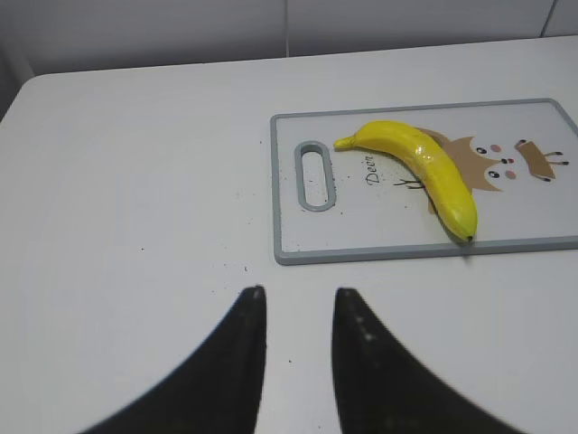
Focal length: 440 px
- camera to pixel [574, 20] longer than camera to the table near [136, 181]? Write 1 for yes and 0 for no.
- 1
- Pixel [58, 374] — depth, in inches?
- ~13.6 inches.
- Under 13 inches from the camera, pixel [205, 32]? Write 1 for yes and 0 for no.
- 0
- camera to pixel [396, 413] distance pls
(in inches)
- ~2.6 inches.
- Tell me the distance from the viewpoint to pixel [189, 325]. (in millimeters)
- ~370 millimeters.
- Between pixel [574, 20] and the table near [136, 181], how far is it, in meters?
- ~0.662 meters.
